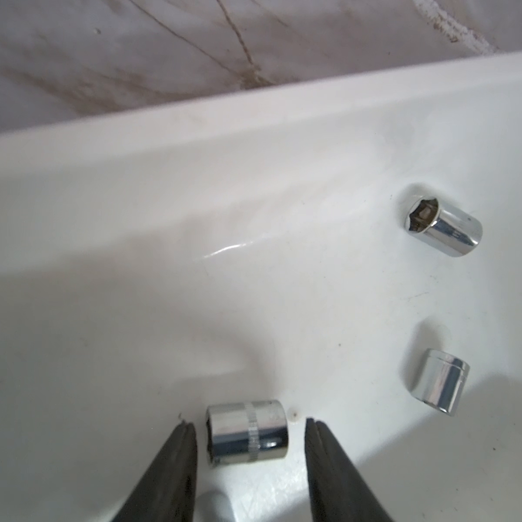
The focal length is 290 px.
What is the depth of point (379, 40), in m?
0.135
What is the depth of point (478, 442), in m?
0.138
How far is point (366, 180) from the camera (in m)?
0.115
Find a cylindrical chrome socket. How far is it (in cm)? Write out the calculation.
Position in the image: (247, 426)
Edge pixels: (207, 436), (287, 427)
Apparent size = sqrt((287 - 207)**2 + (436 - 427)**2) = 81 px
Actual size ~ 2.6 cm
Distance = focal length * actual size / apparent size = 290 * 2.6 / 81 = 9.3 cm
